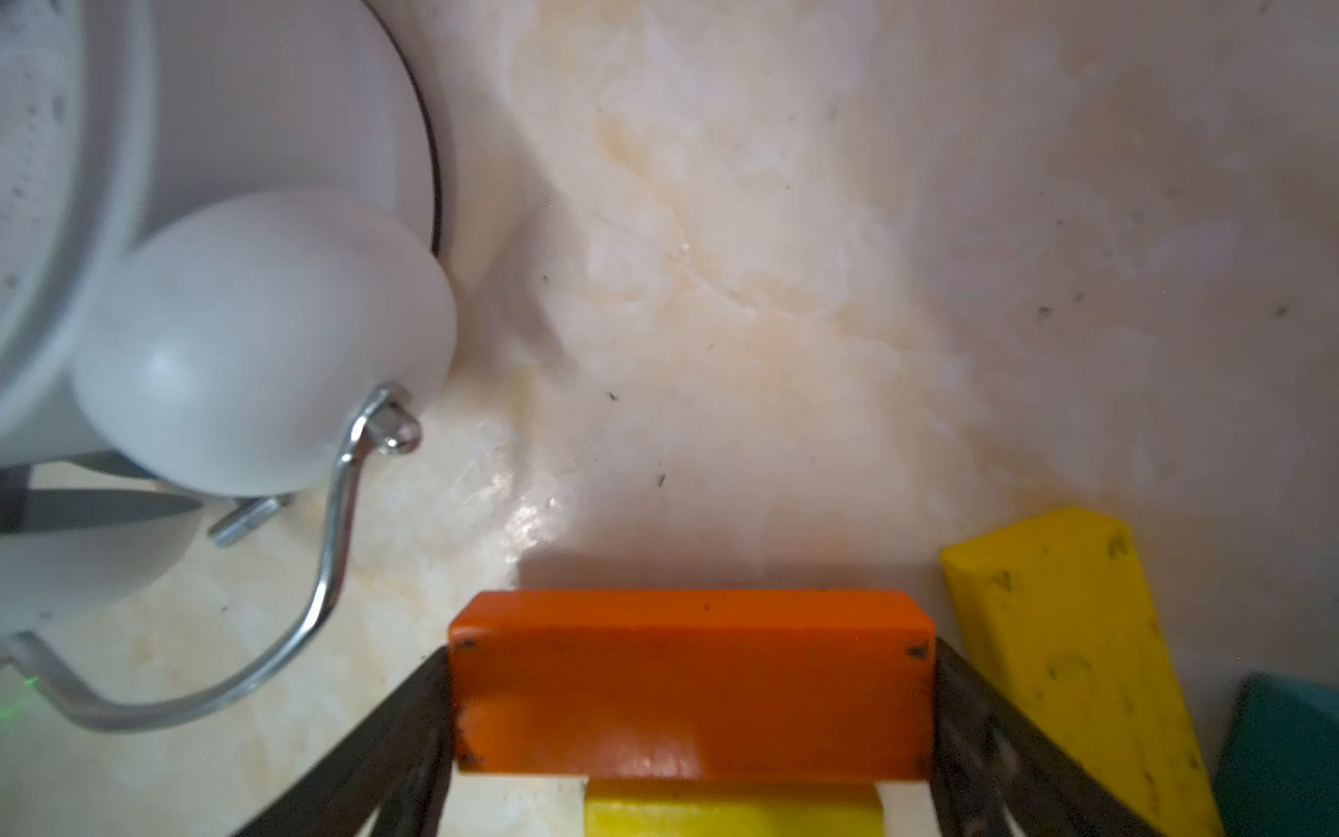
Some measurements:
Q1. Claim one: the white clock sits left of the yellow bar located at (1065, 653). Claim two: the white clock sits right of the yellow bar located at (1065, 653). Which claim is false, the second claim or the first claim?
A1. the second claim

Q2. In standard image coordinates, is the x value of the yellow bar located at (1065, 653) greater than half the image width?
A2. yes

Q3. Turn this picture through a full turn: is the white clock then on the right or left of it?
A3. left

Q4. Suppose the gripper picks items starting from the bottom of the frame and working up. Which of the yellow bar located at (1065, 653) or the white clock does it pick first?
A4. the yellow bar

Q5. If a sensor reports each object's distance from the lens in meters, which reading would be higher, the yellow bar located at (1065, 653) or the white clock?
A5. the yellow bar

